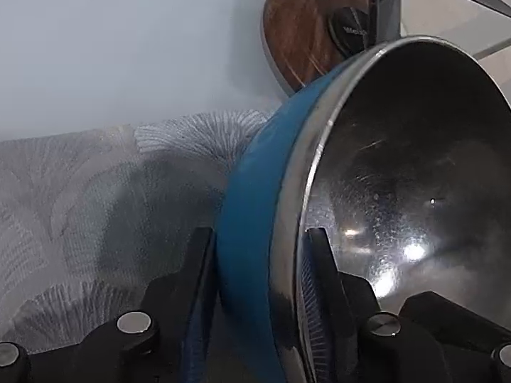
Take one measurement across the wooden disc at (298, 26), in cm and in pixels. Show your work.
Real span ≈ 3.6 cm
Edges: (264, 10), (333, 42)
Span in pixels = sqrt((333 - 264)^2 + (42 - 10)^2) = 76 px
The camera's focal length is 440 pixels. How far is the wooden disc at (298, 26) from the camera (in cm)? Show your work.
Distance from the camera = focal length * real span / span in pixels = 440 * 3.6 / 76 = 20.8 cm
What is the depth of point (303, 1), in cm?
21.0
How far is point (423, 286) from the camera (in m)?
0.160
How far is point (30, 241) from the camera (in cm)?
11.5
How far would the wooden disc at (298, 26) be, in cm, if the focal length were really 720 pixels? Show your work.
Distance from the camera = focal length * real span / span in pixels = 720 * 3.6 / 76 = 34.1 cm
